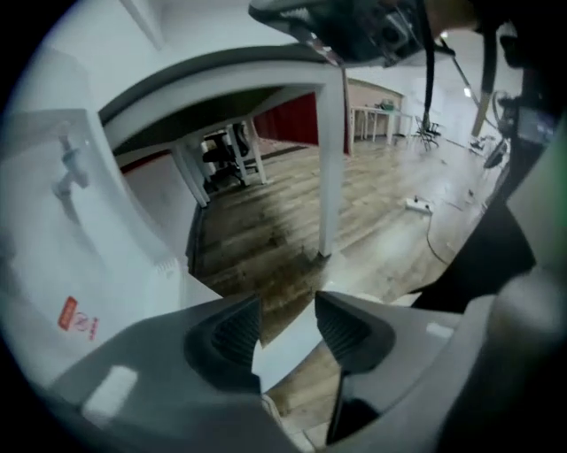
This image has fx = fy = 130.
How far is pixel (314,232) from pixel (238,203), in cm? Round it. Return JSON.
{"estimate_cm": 81}
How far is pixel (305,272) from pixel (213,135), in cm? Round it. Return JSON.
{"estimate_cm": 181}
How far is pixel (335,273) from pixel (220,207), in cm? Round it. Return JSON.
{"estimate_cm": 121}
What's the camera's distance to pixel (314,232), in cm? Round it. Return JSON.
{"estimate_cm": 82}
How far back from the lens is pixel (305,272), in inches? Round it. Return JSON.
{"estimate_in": 25}
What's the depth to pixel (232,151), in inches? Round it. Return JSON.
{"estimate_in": 58}
